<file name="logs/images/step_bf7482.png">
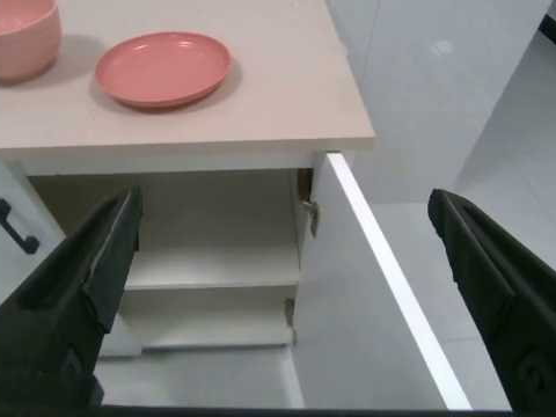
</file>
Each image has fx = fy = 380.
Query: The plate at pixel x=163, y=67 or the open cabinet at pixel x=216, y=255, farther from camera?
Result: the open cabinet
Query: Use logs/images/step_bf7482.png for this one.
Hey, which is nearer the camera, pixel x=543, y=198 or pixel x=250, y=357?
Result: pixel x=250, y=357
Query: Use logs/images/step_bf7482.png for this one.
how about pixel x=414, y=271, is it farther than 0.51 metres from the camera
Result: yes
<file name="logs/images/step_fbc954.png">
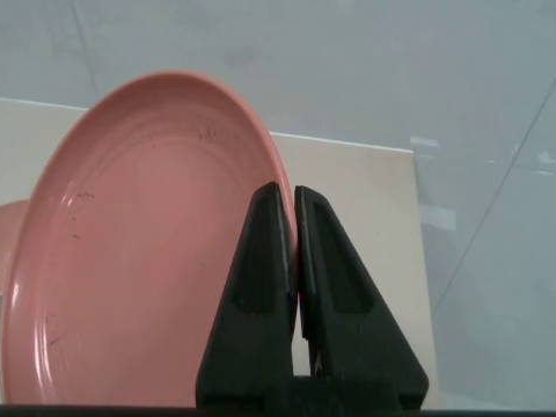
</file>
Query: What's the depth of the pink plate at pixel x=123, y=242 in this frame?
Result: 0.193 metres
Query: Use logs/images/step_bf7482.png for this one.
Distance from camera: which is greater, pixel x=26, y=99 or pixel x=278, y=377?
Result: pixel x=278, y=377
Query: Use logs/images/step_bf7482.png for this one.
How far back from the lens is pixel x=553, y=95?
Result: 1.735 metres
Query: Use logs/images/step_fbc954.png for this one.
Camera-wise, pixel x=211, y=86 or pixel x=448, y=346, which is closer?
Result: pixel x=211, y=86
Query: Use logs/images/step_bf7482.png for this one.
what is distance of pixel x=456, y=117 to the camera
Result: 1.179 metres
